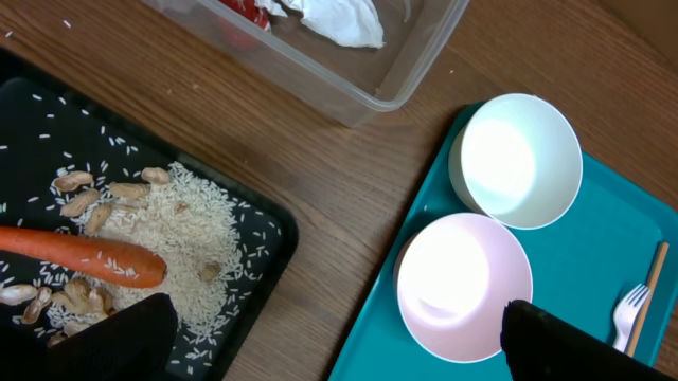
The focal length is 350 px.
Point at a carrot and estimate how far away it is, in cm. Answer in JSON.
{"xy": [71, 252], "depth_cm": 25.1}
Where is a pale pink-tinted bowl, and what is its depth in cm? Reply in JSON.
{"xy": [460, 340], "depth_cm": 30.2}
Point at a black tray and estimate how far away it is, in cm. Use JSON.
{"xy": [32, 159], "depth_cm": 26.6}
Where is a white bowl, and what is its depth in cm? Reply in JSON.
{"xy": [516, 165], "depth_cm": 34.7}
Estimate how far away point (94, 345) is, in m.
0.065
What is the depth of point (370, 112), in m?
0.257
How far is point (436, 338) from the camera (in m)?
0.300
